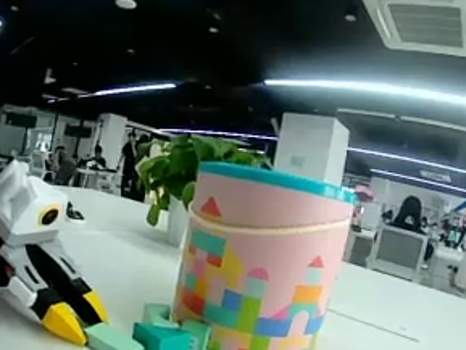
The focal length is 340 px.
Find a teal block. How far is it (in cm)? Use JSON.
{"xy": [105, 339], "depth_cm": 31.3}
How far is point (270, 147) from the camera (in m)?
5.427
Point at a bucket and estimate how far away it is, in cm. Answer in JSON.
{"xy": [266, 233], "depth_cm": 32.8}
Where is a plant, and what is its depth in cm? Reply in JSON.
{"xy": [170, 173], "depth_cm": 80.1}
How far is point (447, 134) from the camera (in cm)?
413.2
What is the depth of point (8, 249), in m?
0.324
